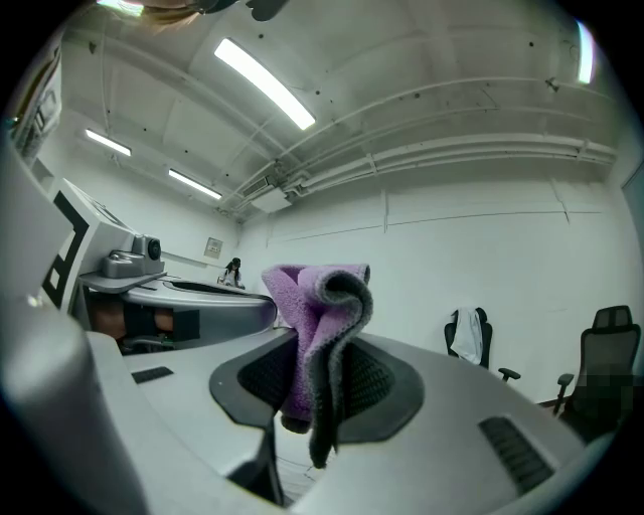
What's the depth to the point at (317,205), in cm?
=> 279.0
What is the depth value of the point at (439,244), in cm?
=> 145.6
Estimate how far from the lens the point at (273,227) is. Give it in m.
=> 3.462
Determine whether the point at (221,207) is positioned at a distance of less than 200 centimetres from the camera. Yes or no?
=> No.
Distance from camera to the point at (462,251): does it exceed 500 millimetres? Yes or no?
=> Yes.
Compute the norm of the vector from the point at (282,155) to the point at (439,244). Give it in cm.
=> 235.6
